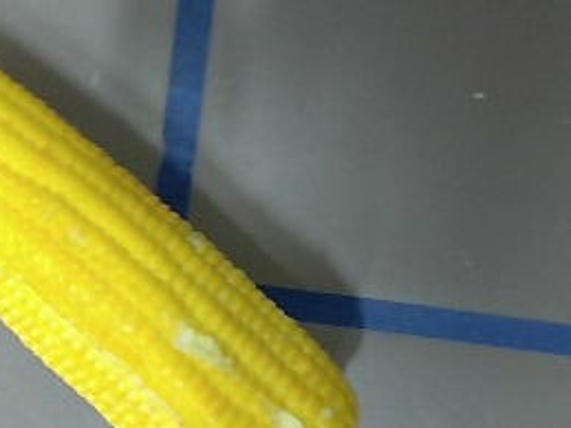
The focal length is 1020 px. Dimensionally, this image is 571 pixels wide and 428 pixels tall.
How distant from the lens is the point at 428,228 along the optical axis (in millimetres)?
301

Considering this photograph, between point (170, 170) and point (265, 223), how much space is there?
1.24 inches

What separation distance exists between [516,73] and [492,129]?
0.057 feet

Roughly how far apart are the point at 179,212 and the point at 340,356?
0.07m

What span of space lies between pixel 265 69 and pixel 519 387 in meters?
0.12

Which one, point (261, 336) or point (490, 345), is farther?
point (490, 345)

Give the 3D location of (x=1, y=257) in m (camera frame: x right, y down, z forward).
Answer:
(-0.072, 0.011, 0.264)

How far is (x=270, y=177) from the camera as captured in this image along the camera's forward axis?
0.30 metres

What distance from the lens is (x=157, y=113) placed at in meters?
0.29

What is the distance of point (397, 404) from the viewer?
12.55 inches

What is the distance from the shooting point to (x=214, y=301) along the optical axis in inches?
10.66

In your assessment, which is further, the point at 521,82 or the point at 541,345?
the point at 541,345

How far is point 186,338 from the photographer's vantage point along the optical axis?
0.27 m

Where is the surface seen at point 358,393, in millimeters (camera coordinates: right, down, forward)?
(22, 54, 318)

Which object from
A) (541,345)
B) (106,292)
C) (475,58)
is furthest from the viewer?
(541,345)

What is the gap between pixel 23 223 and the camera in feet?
0.86

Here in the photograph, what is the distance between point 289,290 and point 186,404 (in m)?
0.05

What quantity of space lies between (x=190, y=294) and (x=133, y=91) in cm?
6.2

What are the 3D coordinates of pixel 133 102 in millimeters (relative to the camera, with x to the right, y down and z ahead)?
(-43, -32, 290)

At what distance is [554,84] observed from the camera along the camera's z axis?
0.940ft

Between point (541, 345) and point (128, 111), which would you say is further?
point (541, 345)

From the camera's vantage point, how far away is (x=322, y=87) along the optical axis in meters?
0.29

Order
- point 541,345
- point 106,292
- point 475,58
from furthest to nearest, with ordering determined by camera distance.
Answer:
point 541,345 > point 475,58 > point 106,292
